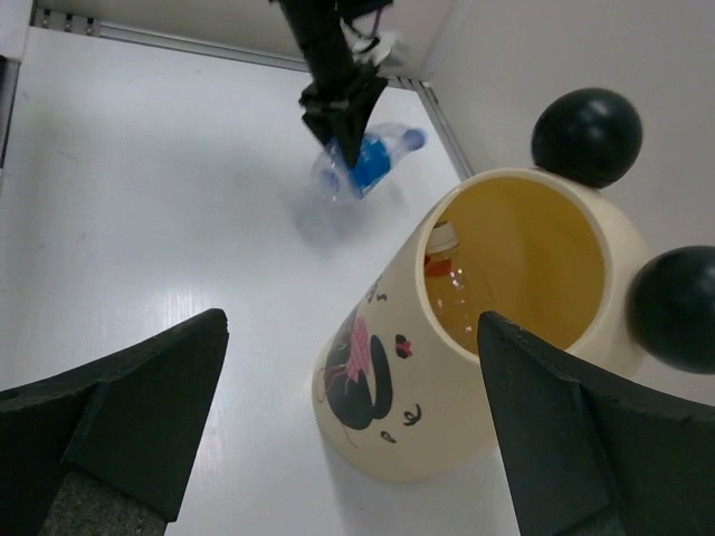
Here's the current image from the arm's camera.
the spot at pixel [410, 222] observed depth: 29 inches
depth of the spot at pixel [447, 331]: 15 inches
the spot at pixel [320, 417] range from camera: 19 inches
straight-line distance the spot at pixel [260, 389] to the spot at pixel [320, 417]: 3 inches
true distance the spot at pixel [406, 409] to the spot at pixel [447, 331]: 3 inches
